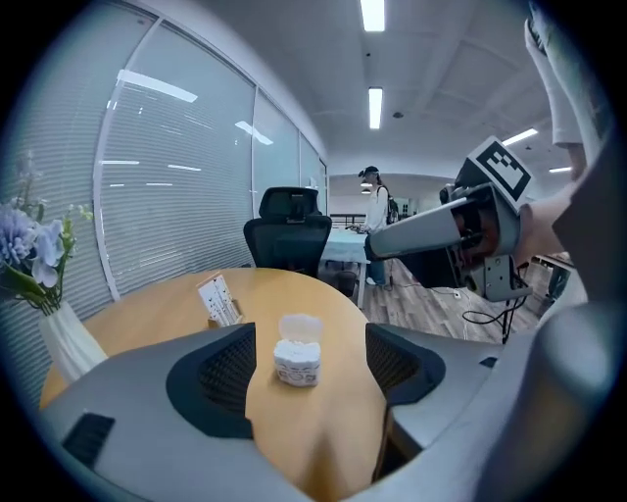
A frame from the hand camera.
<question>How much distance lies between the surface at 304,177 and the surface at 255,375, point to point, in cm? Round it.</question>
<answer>255 cm.</answer>
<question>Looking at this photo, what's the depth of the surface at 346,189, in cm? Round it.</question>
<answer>397 cm.</answer>
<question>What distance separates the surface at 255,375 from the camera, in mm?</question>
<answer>211 mm.</answer>
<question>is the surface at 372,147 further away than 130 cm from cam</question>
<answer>Yes.</answer>
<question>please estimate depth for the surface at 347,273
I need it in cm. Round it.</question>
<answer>187 cm.</answer>
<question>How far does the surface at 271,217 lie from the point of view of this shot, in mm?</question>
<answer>727 mm.</answer>
